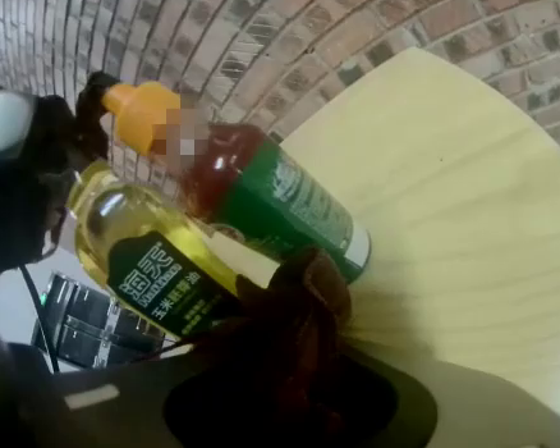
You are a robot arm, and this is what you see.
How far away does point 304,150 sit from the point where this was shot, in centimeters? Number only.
32.6
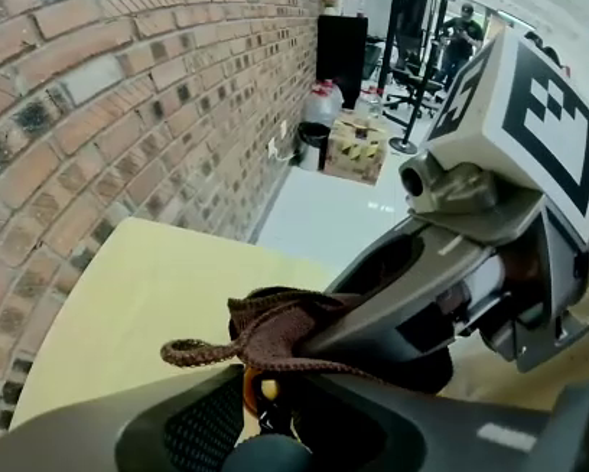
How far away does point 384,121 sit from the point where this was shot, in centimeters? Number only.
169.7
